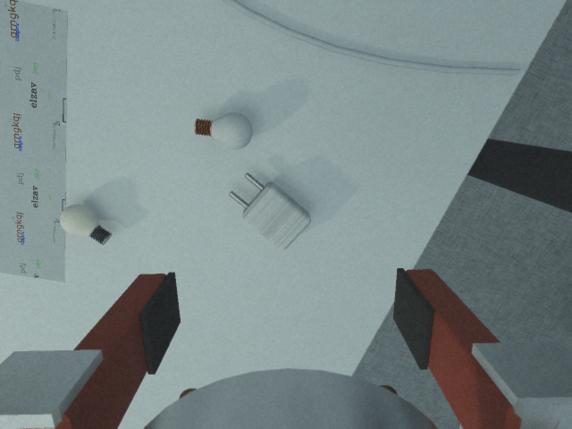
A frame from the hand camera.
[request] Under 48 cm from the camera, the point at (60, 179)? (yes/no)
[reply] Yes
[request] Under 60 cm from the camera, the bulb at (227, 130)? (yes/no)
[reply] Yes
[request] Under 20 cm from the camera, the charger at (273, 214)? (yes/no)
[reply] No
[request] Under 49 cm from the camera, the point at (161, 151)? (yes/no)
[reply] Yes
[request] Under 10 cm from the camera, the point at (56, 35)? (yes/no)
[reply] No
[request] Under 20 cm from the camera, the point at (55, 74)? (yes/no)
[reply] No
